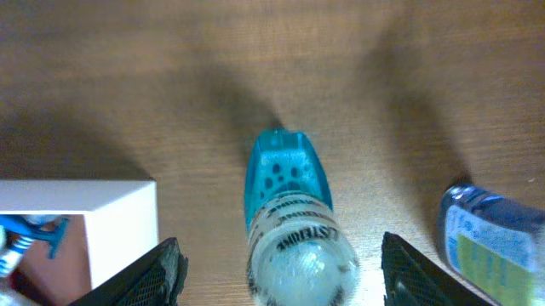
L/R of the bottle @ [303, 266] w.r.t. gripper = right
